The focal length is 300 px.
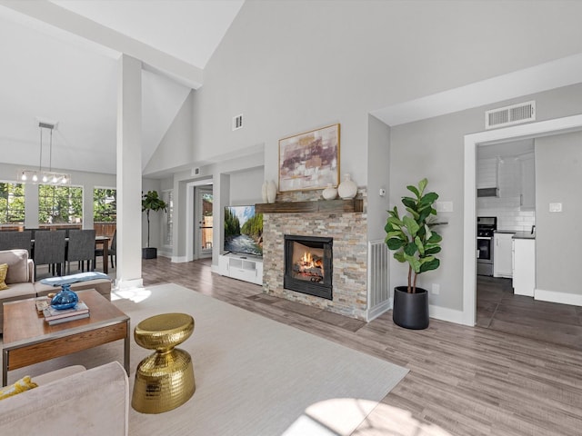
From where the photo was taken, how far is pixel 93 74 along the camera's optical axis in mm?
5465

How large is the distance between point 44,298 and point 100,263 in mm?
5455

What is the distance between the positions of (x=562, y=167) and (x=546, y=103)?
1.84 m

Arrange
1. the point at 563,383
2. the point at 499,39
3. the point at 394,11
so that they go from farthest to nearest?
the point at 394,11, the point at 499,39, the point at 563,383

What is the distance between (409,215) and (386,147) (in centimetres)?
93

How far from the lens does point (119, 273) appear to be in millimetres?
4891

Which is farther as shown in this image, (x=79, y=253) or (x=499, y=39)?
(x=79, y=253)

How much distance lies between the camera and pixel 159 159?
7.53 meters

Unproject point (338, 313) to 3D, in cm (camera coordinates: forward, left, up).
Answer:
(369, -59, -119)

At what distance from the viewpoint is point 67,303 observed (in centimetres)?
234

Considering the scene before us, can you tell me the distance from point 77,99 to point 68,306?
17.2 feet

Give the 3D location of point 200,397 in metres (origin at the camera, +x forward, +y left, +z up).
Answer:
(1.96, 0.60, -1.19)

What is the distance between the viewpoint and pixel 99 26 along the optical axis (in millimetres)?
4699

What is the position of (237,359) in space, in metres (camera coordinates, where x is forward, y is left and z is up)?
(2.49, 0.45, -1.19)

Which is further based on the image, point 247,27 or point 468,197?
point 247,27

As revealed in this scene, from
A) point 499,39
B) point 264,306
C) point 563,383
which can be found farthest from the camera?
point 264,306

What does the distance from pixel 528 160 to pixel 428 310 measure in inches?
157

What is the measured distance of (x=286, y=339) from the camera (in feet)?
9.52

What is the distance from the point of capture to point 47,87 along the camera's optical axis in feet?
18.0

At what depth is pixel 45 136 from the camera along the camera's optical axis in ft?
21.6

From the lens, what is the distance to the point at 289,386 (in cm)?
210

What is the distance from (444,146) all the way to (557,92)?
3.50ft

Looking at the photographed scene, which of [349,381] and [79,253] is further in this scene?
[79,253]
